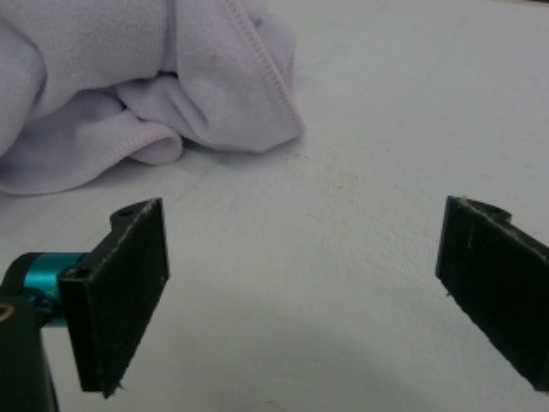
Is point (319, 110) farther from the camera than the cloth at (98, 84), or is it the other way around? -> Point (319, 110)
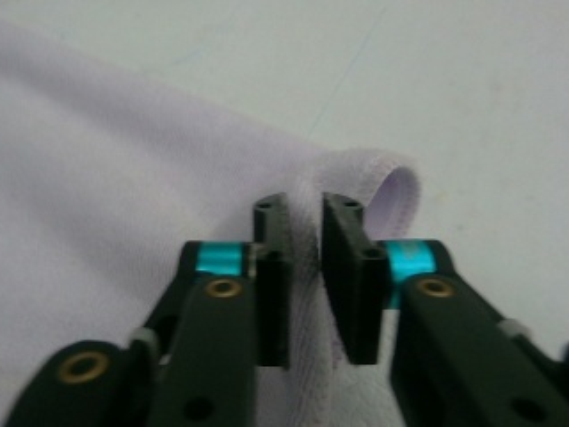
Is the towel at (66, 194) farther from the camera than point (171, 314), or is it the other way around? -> The towel at (66, 194)
